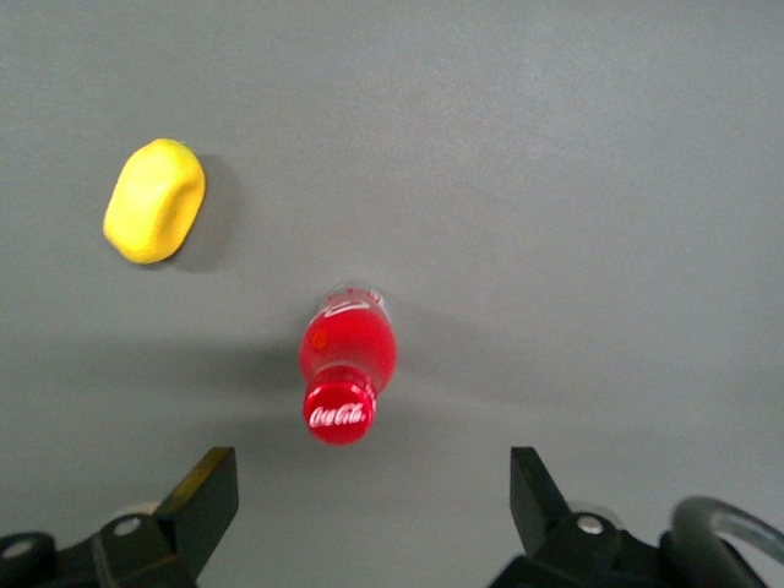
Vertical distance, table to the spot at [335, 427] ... 18.2 cm
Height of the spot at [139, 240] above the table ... 4.2 cm
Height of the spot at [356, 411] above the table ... 18.2 cm
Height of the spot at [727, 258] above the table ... 0.0 cm
